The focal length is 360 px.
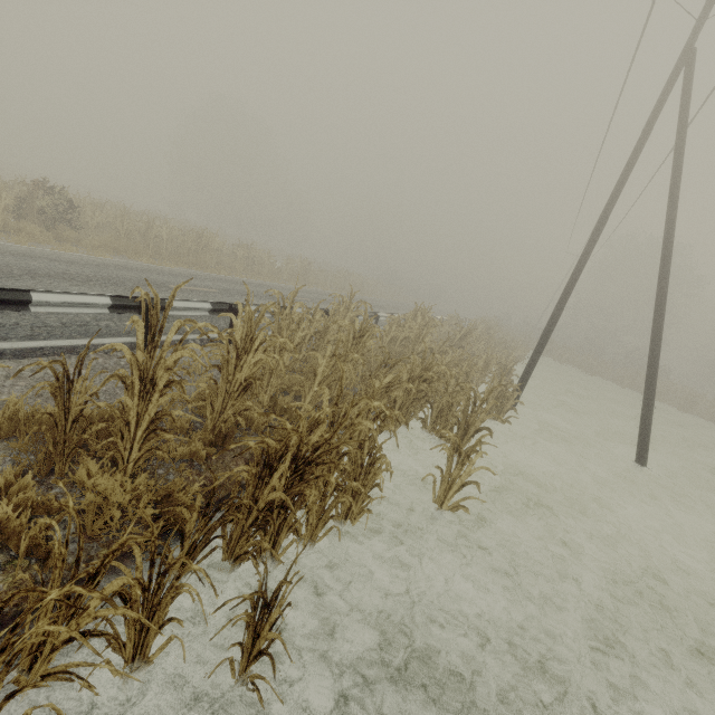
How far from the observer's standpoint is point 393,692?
298 centimetres

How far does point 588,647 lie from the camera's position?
4098mm

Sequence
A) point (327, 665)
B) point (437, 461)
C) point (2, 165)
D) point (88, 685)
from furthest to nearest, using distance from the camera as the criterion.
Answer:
1. point (2, 165)
2. point (437, 461)
3. point (327, 665)
4. point (88, 685)

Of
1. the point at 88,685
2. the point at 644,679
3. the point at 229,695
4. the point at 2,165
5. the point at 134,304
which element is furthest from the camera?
the point at 2,165

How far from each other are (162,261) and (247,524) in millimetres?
15887

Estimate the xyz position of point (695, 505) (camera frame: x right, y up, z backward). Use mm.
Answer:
(9350, -4095, -9891)

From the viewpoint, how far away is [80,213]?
49.5 ft

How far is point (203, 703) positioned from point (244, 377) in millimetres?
2867

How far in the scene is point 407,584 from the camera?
13.3ft

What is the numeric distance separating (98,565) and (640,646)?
5.97 meters

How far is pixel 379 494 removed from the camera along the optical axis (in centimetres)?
551

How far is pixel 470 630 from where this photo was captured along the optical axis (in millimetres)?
3783

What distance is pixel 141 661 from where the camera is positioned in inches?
94.7

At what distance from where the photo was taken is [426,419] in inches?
305

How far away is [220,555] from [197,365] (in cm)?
349

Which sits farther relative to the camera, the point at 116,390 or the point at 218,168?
the point at 218,168

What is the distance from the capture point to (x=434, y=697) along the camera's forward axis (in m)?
3.04

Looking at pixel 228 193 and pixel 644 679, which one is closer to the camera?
pixel 644 679

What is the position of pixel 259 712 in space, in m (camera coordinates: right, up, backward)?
(-0.70, -2.54, -2.56)

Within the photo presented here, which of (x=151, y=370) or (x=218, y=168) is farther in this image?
(x=218, y=168)
